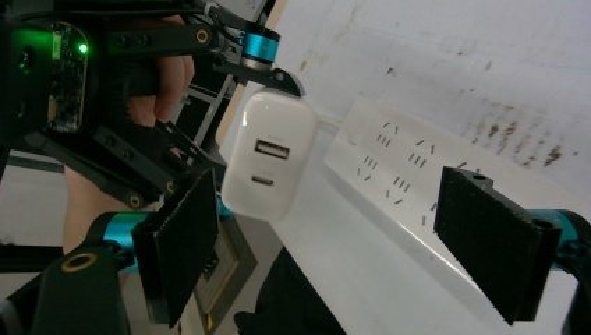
1. I'd like the distance from the camera to the point at (x=559, y=55). (Unit: cm) Just the number.
23
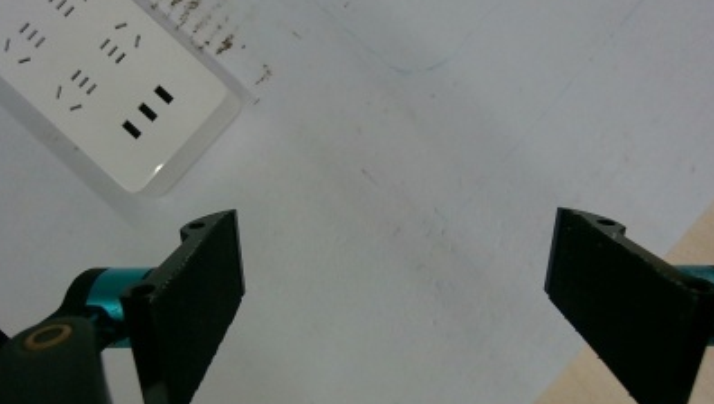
2. I'd like the distance from the camera to the point at (x=192, y=82). (Unit: cm) Just the number.
23
